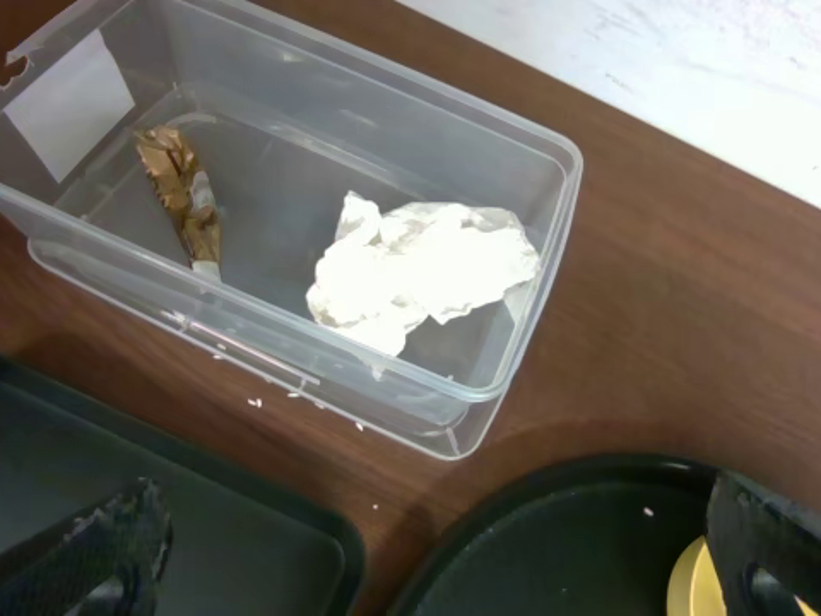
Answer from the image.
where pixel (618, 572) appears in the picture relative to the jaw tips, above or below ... below
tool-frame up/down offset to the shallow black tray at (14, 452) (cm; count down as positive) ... 14
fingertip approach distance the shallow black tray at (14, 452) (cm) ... 17
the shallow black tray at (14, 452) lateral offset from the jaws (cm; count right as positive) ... -24
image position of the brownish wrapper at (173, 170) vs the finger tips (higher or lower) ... higher
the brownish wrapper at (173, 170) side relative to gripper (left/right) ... left
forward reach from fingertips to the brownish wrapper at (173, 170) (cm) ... 32
